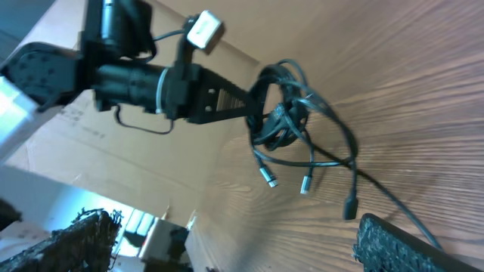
Input: Find the depth of the small plug at pixel (308, 177). (in m)
Output: 0.357
